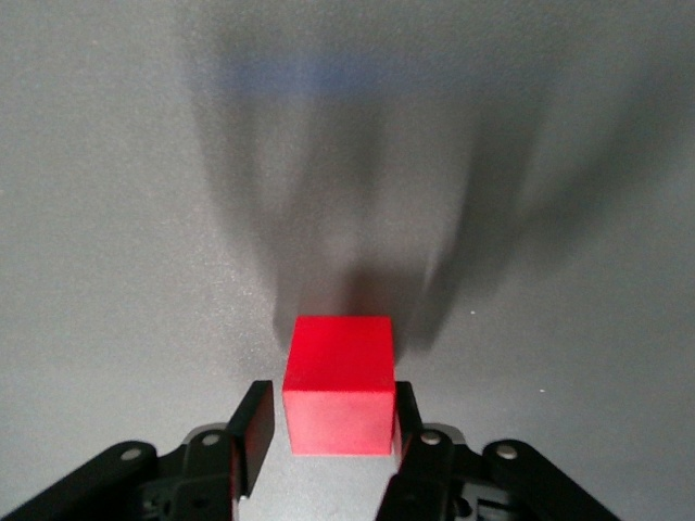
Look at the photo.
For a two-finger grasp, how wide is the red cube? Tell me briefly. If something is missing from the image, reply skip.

roughly 35 millimeters

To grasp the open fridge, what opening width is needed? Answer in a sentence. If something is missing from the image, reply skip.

skip

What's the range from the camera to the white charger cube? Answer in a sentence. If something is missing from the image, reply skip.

skip

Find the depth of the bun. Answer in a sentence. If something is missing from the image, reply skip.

skip

